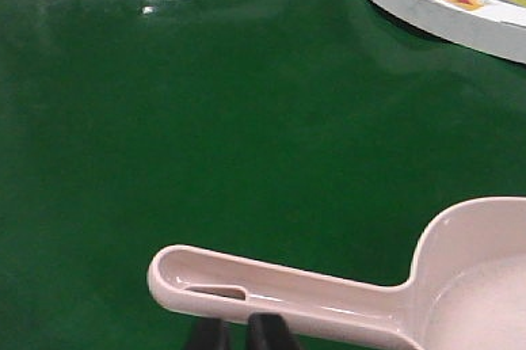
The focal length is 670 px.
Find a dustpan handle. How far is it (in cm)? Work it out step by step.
Pixel: (191, 280)
Edge pixels: (149, 272), (399, 317)
Size in pixels = sqrt((399 - 149)**2 + (317 - 272)**2) = 254 px
True size ~ 11.6 cm
Distance from the camera = focal length * true size / size in pixels = 670 * 11.6 / 254 = 30.6 cm
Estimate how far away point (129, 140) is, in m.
0.516
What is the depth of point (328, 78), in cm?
57.7
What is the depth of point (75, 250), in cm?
42.9
